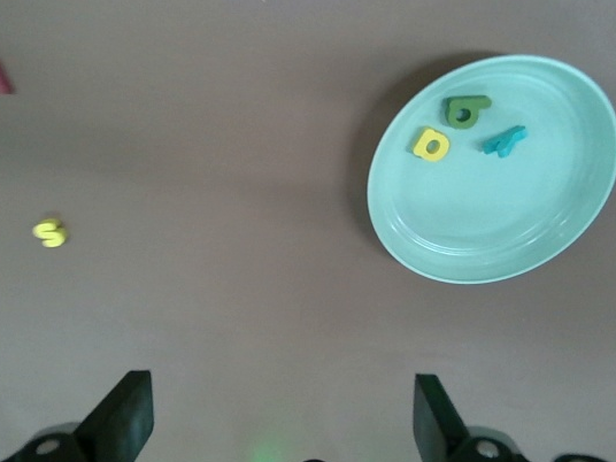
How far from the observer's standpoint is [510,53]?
1.051 feet

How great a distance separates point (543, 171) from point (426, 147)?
4.09 inches

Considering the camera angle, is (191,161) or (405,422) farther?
(405,422)

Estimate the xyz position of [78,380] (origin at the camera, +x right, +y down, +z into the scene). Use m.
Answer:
(-0.258, 0.169, 0.505)

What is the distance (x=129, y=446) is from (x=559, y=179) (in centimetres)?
36.8

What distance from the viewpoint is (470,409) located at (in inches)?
21.14

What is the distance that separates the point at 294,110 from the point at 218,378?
31.9 cm

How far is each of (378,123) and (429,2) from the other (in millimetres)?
91

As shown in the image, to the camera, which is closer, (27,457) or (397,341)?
(27,457)

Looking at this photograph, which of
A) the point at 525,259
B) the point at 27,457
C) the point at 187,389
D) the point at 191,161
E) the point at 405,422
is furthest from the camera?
the point at 405,422

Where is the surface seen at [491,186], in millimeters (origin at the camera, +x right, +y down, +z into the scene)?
(156, -38, 373)

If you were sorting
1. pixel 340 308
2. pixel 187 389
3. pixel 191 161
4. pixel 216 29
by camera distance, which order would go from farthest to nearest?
pixel 187 389, pixel 340 308, pixel 191 161, pixel 216 29

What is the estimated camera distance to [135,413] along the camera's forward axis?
0.450 feet

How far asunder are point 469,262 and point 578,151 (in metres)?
0.129

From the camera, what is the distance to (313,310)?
452 millimetres

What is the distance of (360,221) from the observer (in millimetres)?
396

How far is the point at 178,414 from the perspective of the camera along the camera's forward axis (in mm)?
538

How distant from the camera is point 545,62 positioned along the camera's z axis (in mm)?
298

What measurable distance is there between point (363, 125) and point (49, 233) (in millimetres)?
286

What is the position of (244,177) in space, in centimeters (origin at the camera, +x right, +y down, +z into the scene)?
(-5.3, -4.5, 37.3)

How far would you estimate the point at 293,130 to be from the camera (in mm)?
351

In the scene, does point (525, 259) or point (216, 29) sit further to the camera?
point (525, 259)

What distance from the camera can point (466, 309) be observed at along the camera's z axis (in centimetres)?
45.2
